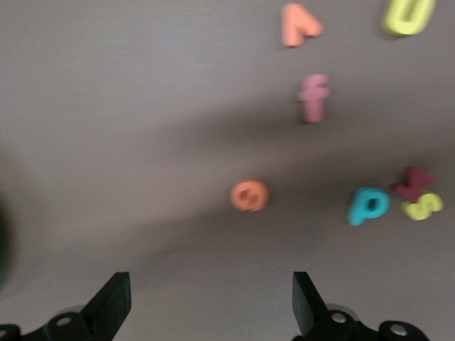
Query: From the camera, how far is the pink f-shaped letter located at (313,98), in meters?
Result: roughly 0.196 meters
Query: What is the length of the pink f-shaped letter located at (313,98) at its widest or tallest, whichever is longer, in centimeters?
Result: roughly 3.3 centimeters
